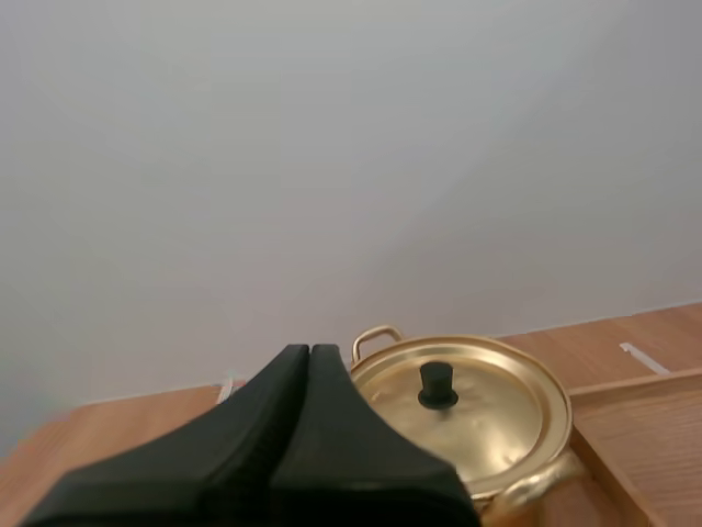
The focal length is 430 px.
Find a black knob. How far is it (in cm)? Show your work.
Location: (437, 395)
Edge pixels: (438, 361), (438, 408)
Size in pixels = 408 - 361 = 47 px
Actual size ≈ 3.1 cm
Distance from the camera = focal length · actual size / size in pixels = 430 · 3.1 / 47 = 28.4 cm
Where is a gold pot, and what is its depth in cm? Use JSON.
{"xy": [498, 422], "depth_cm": 27.4}
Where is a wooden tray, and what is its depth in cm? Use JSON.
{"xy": [637, 434], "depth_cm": 33.0}
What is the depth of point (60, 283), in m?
0.463
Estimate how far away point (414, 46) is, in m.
0.411
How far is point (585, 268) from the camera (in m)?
0.497
